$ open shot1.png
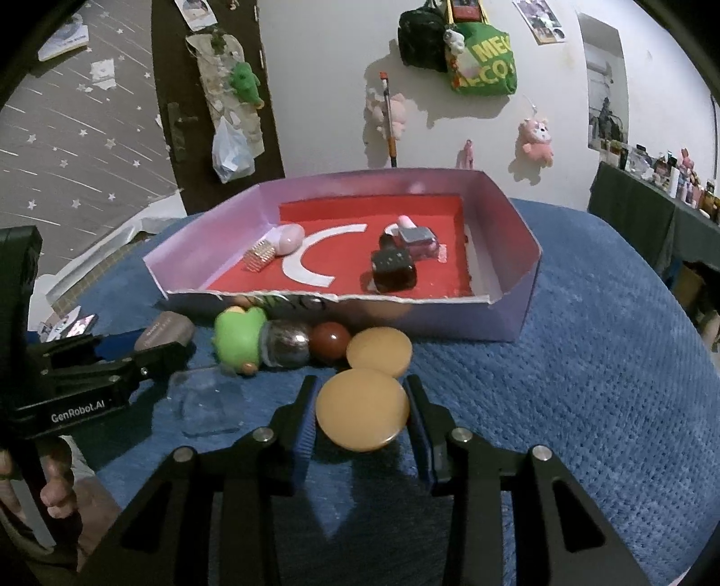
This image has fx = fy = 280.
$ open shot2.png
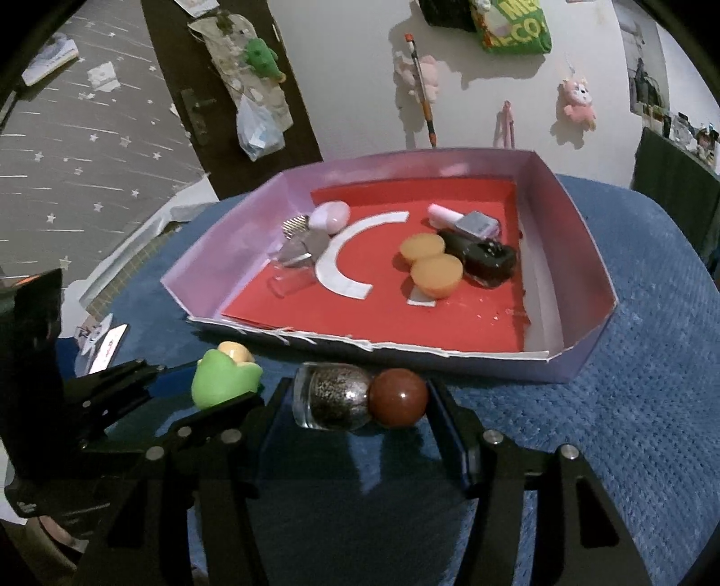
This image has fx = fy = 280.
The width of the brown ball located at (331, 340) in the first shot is 24 mm.
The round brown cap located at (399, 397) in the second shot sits 104 mm from the camera.
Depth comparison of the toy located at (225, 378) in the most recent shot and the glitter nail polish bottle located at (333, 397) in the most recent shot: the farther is the toy.
